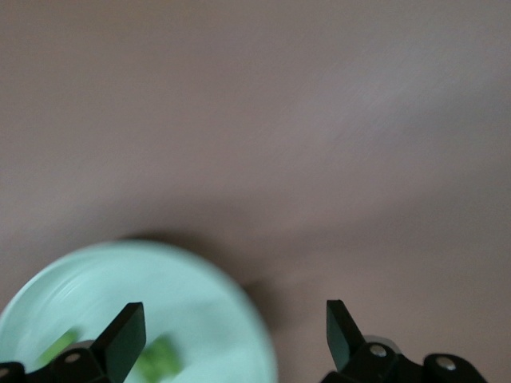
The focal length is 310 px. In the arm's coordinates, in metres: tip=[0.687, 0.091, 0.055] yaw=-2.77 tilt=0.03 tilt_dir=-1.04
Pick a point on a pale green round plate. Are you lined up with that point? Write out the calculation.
Pale green round plate: at (194, 305)
Where the gripper would land: (242, 267)
Error right in the picture: about -0.035 m
Error up in the picture: about -0.025 m
Picture right, in the arm's axes = (cos(yaw), sin(yaw)) = (cos(-2.77), sin(-2.77)) = (-0.932, -0.363)
Picture up, in the arm's axes = (-sin(yaw), cos(yaw)) = (0.363, -0.932)
Move = error right * picture right + error up * picture up = -0.035 * (-0.932, -0.363) + (-0.025) * (0.363, -0.932) = (0.024, 0.036) m
New position = tip + move = (0.687, 0.091) + (0.024, 0.036) = (0.711, 0.127) m
Length of the move = sqrt(0.024^2 + 0.036^2) = 0.043 m
Lined up (within 0.02 m)? 0.043 >= 0.02, so no
